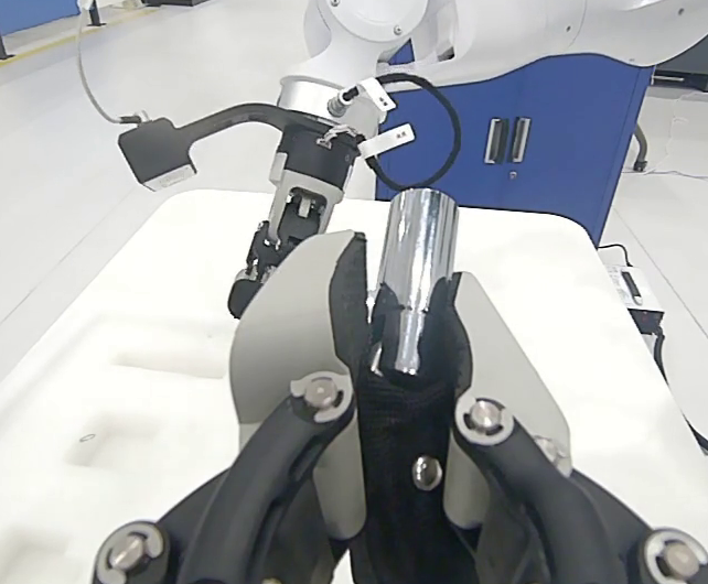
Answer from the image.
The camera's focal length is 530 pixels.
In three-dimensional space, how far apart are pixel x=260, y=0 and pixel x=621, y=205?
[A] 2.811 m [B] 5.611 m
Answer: B
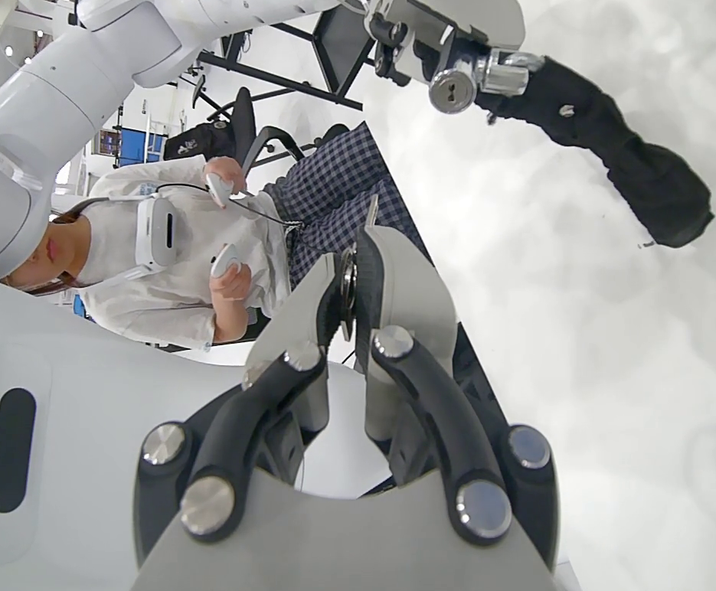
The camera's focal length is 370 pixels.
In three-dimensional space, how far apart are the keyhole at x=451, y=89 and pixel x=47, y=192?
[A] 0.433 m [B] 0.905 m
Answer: A
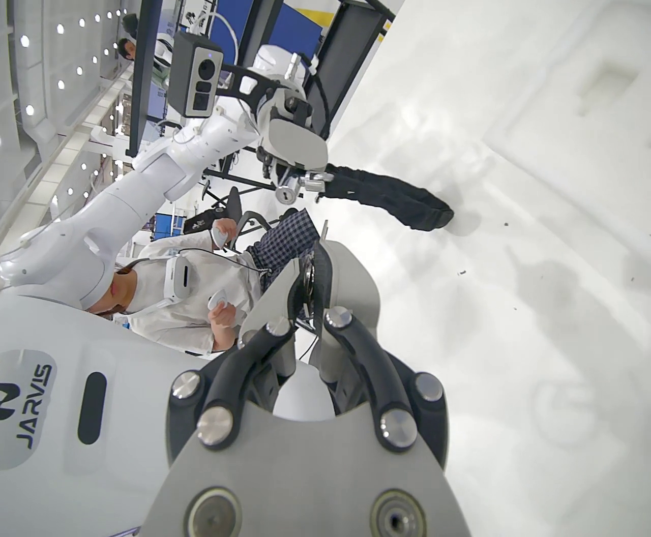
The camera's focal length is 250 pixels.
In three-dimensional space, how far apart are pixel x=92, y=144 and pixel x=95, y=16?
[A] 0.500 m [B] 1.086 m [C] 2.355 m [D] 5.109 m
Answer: C
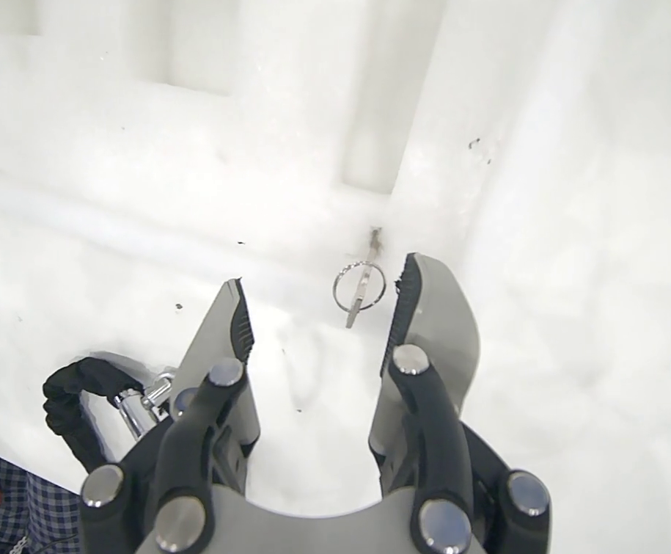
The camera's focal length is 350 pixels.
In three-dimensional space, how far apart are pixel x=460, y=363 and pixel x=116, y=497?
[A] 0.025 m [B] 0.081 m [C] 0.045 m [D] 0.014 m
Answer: B
